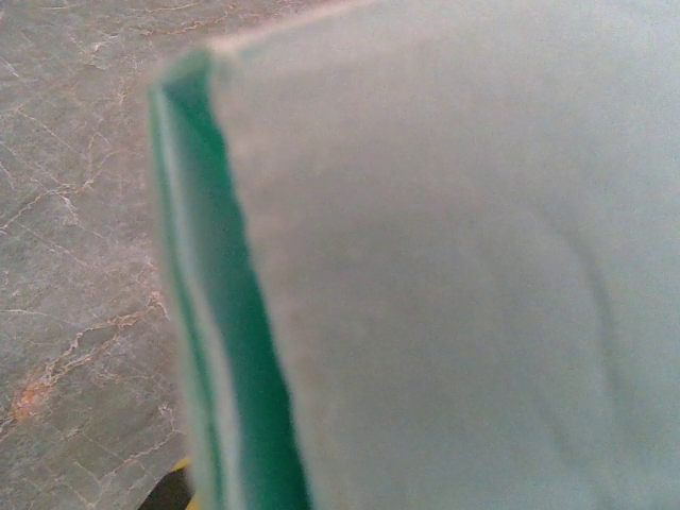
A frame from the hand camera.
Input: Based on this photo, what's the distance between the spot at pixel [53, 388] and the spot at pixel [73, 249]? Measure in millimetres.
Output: 59 mm
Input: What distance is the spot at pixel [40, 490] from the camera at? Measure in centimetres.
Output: 16.0 cm
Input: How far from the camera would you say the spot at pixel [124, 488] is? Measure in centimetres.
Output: 17.6 cm
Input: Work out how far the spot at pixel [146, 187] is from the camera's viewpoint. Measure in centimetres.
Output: 20.7 cm
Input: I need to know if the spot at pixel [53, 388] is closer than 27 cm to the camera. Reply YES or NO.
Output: YES
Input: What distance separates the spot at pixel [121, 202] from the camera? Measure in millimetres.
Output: 199 mm
